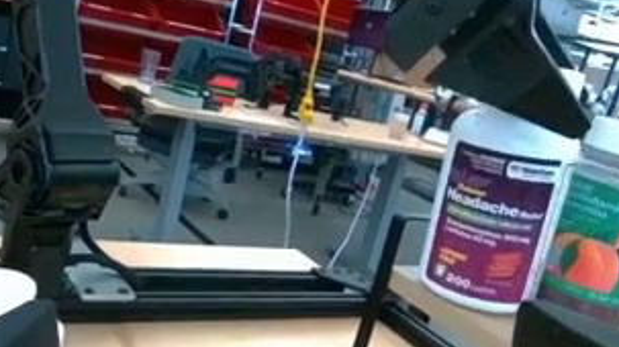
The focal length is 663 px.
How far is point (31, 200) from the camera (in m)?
0.49
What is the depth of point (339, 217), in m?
4.15
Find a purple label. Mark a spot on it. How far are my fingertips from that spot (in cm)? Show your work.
Where the fingertips would meet: at (285, 323), depth ≈ 10.9 cm
Purple label: at (503, 219), depth ≈ 34.4 cm
Forward = object depth - fingertip depth = 34.4 - 10.9 = 23.5 cm
Right of the fingertips ≈ 13.7 cm
Down from the fingertips ≈ -1.5 cm
Distance = √(forward² + right² + down²) = √(23.5² + 13.7² + (-1.5)²) = 27.2 cm
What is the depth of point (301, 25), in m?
4.90
